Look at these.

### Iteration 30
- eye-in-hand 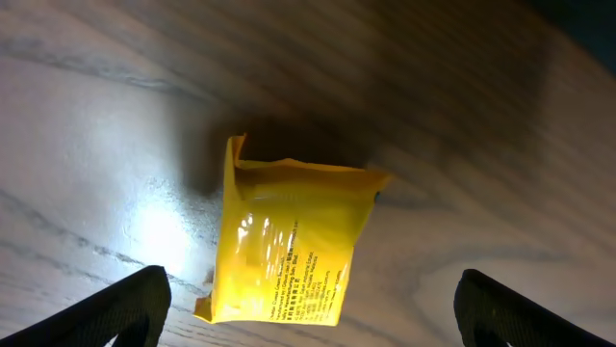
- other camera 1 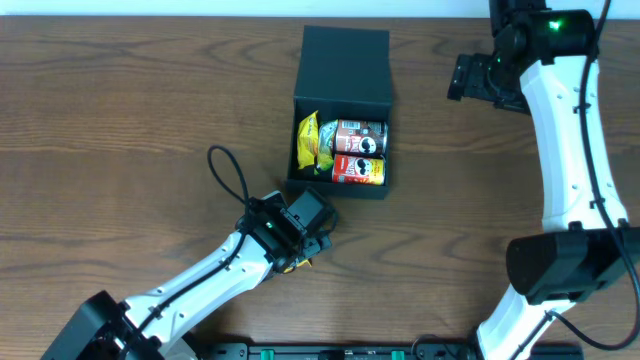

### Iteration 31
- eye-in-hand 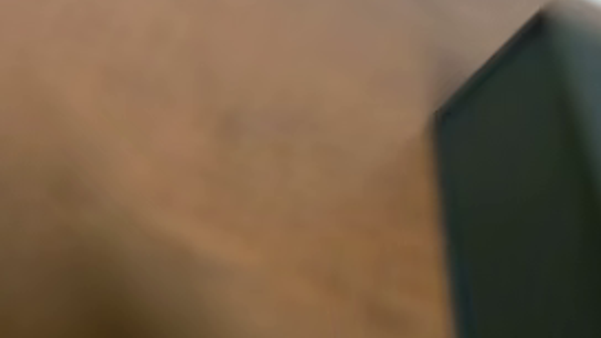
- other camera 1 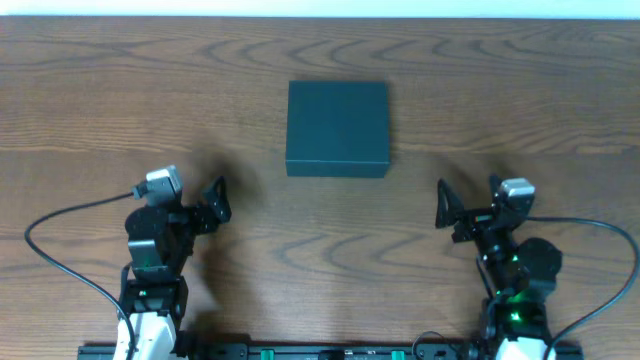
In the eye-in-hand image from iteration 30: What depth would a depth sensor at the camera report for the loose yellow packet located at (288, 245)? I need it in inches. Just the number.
4.0

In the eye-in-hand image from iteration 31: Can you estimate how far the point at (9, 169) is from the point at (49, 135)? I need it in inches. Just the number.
0.9

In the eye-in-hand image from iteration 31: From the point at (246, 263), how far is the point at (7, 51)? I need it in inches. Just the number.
4.8

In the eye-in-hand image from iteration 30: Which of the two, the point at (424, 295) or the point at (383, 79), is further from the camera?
point at (424, 295)

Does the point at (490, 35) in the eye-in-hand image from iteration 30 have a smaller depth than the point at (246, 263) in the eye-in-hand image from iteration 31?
Yes.

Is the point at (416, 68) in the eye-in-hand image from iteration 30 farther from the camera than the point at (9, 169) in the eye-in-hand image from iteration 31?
No.

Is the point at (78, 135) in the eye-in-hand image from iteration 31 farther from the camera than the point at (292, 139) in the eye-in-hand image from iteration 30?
Yes.

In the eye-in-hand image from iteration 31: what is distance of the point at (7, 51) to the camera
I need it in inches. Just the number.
10.4

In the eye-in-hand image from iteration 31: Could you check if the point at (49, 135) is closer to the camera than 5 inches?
No.

